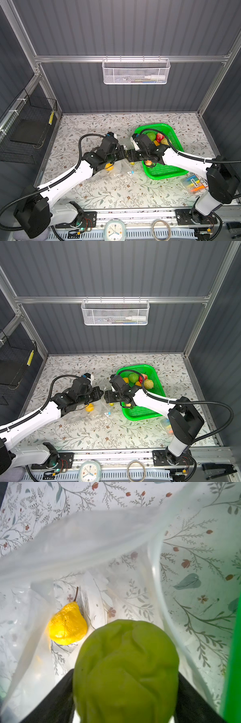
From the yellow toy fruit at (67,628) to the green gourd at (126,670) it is 15.7 cm.
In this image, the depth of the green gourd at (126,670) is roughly 7.0 cm.
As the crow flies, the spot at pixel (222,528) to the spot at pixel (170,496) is 8.8 cm.
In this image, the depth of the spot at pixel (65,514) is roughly 28.8 cm.
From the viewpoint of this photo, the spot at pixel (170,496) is 19.8 cm away.
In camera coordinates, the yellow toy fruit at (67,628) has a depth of 20.5 cm.
